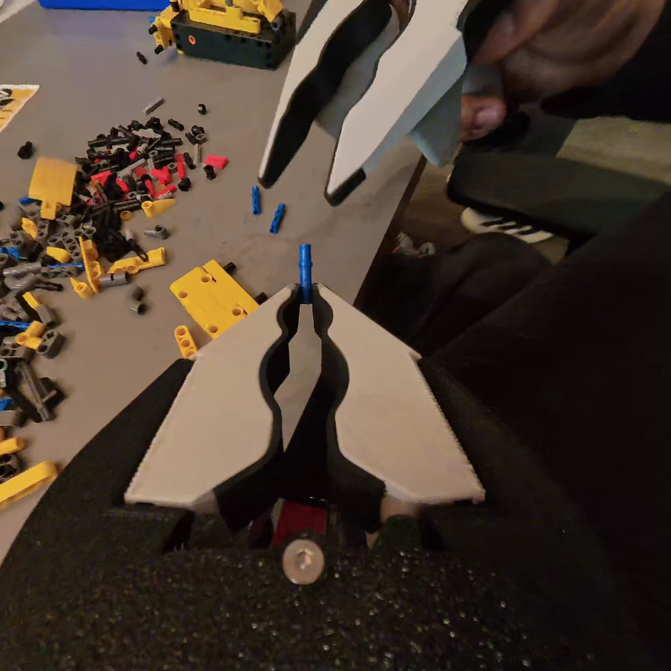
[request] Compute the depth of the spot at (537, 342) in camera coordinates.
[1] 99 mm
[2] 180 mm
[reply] 2
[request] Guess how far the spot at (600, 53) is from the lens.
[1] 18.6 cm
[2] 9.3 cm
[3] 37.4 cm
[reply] 1
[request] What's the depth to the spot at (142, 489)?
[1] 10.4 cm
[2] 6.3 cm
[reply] 2
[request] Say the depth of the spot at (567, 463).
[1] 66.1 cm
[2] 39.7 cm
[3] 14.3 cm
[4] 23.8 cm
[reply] 3
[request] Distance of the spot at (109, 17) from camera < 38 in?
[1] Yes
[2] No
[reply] 1
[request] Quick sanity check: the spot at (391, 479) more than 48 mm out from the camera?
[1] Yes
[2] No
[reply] 1
